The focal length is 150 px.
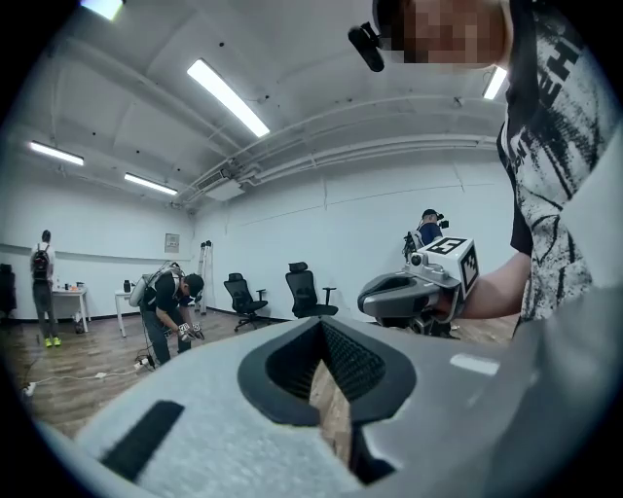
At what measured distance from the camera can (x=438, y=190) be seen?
199.5 centimetres

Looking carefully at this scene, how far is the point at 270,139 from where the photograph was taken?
2405 mm

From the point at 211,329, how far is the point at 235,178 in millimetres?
3184

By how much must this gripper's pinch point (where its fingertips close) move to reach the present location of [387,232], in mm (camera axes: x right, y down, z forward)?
(1169, -298, 2147)

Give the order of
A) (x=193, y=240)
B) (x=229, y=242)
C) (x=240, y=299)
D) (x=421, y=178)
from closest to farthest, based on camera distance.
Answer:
(x=421, y=178) < (x=240, y=299) < (x=229, y=242) < (x=193, y=240)

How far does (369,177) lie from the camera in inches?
95.89

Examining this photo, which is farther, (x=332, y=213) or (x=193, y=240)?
(x=193, y=240)

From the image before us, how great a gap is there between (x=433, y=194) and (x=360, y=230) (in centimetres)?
144.3

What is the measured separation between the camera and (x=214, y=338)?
1.999 m

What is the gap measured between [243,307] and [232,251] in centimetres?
155.8

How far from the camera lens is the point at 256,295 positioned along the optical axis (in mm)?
3048

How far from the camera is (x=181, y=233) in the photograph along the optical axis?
3.778 m

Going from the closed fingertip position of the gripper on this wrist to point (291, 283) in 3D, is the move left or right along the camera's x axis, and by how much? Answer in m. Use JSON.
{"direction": "left", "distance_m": 0.387}

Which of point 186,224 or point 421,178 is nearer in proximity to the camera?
point 421,178

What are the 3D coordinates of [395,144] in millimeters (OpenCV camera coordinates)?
(1242, -1618, 1843)

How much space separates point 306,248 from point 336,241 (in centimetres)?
58.1

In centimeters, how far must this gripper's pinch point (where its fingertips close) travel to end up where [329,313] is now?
204.7

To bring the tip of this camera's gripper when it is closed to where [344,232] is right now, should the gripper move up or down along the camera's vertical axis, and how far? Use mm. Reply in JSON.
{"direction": "up", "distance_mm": 313}

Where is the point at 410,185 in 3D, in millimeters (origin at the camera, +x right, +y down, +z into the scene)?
(1630, -1086, 2174)

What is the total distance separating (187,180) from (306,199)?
11.176 ft

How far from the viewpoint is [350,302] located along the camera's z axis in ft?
7.799

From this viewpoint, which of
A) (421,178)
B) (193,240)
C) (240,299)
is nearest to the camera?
(421,178)

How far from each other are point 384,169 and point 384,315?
2902 mm

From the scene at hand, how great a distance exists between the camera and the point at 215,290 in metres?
3.580

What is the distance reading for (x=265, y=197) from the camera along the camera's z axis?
319.7cm

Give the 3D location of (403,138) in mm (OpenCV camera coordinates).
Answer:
(1314, -1647, 1708)

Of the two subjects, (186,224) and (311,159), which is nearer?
(311,159)
